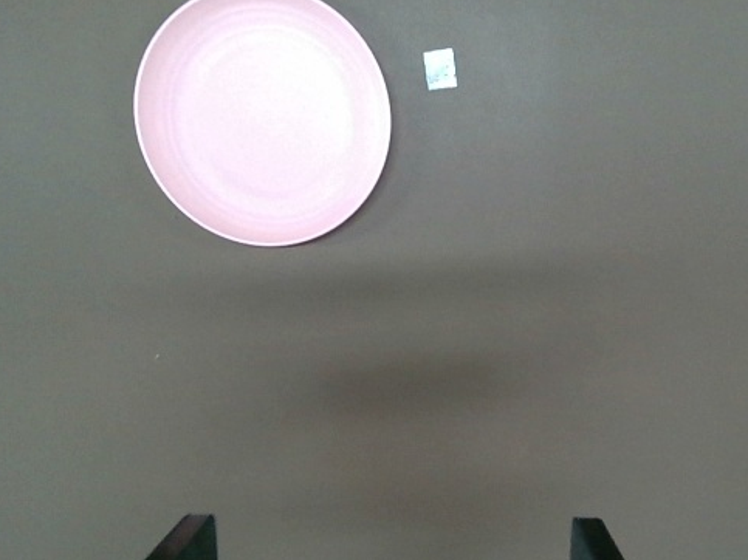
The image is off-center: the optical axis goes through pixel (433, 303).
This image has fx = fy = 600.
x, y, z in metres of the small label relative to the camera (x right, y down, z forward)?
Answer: 0.004, -0.190, 0.487
